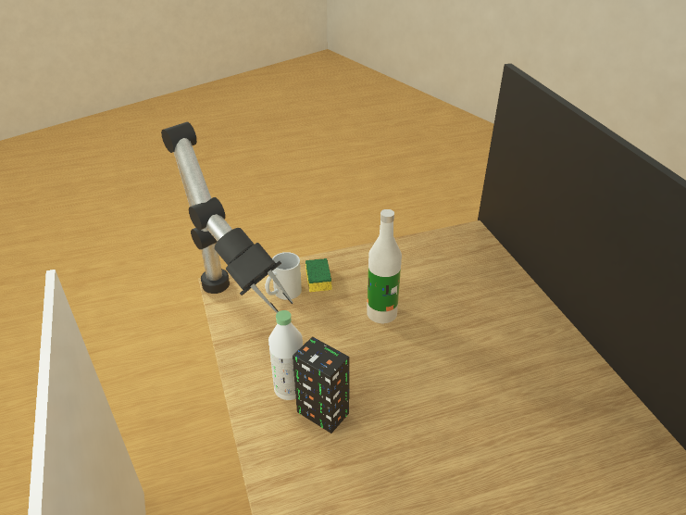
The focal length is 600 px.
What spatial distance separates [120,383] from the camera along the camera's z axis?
2.475m

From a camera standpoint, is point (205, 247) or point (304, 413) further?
point (205, 247)

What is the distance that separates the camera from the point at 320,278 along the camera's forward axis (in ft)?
5.055

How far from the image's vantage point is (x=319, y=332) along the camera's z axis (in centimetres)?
144.1

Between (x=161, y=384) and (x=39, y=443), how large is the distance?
1.427 meters

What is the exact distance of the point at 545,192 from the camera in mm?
1460

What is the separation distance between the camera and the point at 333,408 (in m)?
1.173

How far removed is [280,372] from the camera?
4.030ft

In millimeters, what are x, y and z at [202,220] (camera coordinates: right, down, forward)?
(-299, -77, 1269)

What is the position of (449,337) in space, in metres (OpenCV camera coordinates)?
(0.255, 0.192, 1.426)

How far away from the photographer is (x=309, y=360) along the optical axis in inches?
44.64

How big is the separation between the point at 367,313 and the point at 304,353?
0.369 metres

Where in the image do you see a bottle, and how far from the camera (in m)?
(283, 354), 1.191 m

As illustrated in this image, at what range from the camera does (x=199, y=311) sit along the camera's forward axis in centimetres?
281.4

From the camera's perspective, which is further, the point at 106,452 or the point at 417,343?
the point at 106,452

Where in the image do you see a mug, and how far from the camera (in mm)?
(286,276), 1482 mm

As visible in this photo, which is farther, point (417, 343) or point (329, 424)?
point (417, 343)

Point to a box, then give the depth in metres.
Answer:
(321, 383), 1.135 metres

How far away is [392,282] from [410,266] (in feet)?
0.867

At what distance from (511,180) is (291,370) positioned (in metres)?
0.800
